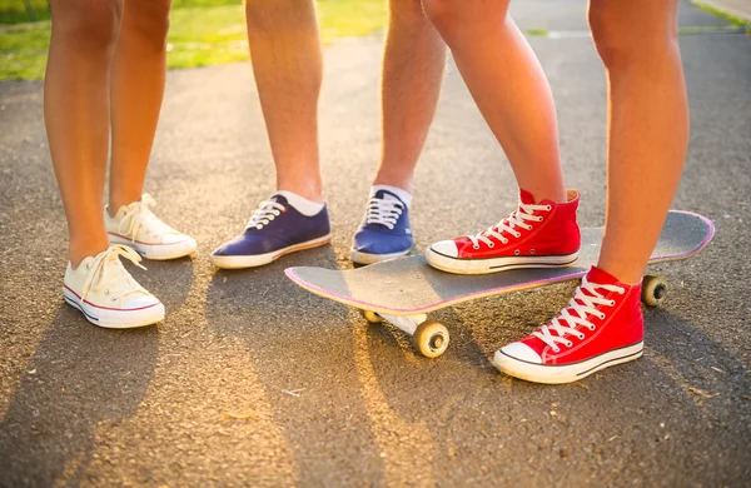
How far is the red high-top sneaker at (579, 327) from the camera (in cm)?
180.1
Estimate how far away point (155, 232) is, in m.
2.600
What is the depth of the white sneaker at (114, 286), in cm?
208.6
